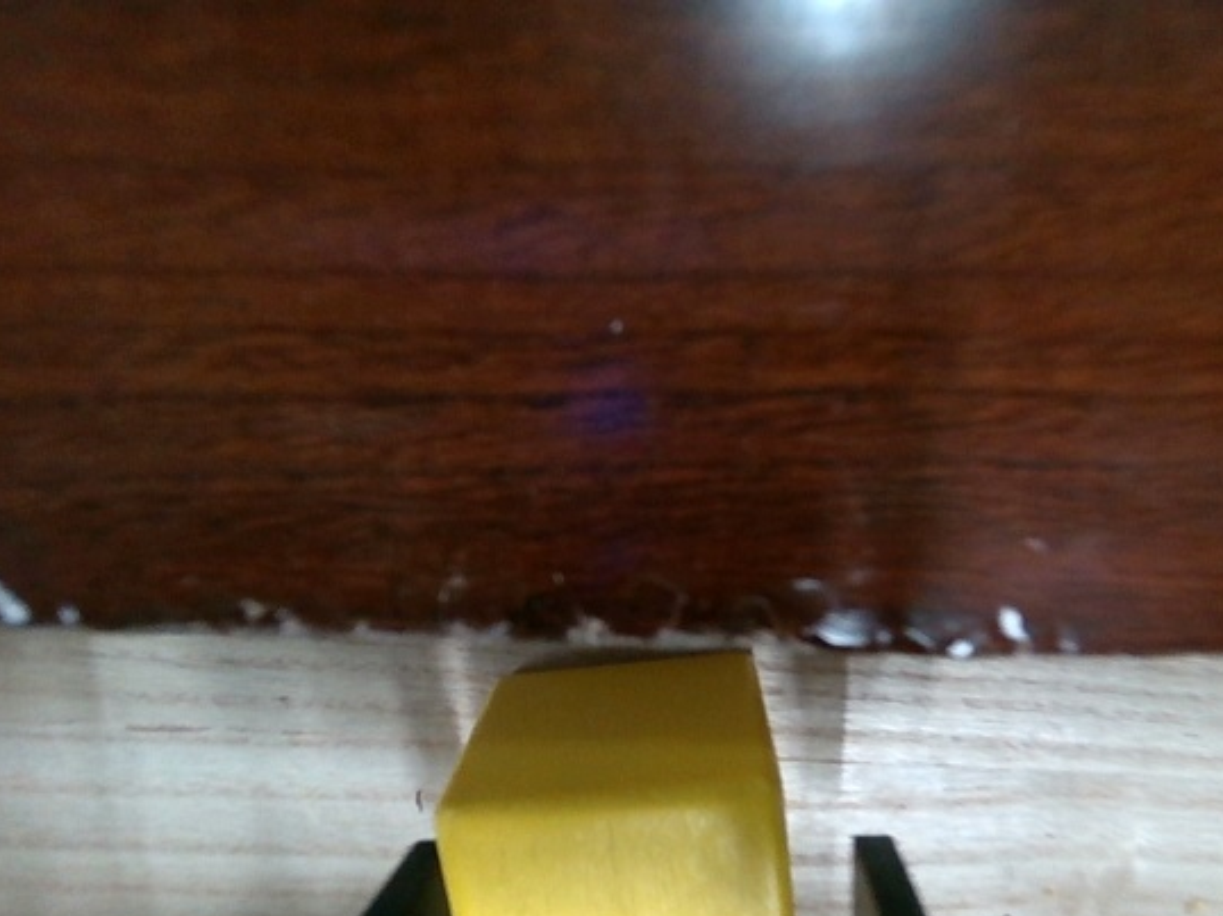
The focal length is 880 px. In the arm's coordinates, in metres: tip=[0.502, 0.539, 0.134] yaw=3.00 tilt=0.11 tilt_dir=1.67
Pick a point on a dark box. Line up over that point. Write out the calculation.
Dark box: at (710, 319)
Going straight down, the gripper lands at: (654, 869)
Offset right in the image: about 0.009 m
Offset up in the image: about 0.096 m
Image right, in the arm's axes = (cos(yaw), sin(yaw)) = (cos(3.00), sin(3.00)) = (-0.990, 0.141)
Image up, in the arm's axes = (-sin(yaw), cos(yaw)) = (-0.141, -0.990)
Move = offset right * image right + offset up * image up = 0.009 * (-0.990, 0.141) + 0.096 * (-0.141, -0.990) = (-0.022, -0.094) m
Goal = tip + move = (0.502, 0.539) + (-0.022, -0.094) = (0.480, 0.445) m
Length of the move = sqrt((-0.022)^2 + (-0.094)^2) = 0.097 m
Already lined up (within 0.02 m)? 0.097 >= 0.02, so no
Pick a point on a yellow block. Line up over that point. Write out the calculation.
Yellow block: at (624, 858)
Going straight down, the gripper lands at: (654, 869)
Offset right in the image: about -0.002 m
Offset up in the image: about 0.028 m
Image right, in the arm's axes = (cos(yaw), sin(yaw)) = (cos(3.00), sin(3.00)) = (-0.990, 0.141)
Image up, in the arm's axes = (-sin(yaw), cos(yaw)) = (-0.141, -0.990)
Move = offset right * image right + offset up * image up = -0.002 * (-0.990, 0.141) + 0.028 * (-0.141, -0.990) = (-0.002, -0.028) m
Goal = tip + move = (0.502, 0.539) + (-0.002, -0.028) = (0.500, 0.511) m
Length of the move = sqrt((-0.002)^2 + (-0.028)^2) = 0.028 m
Already lined up (within 0.02 m)? 0.028 >= 0.02, so no
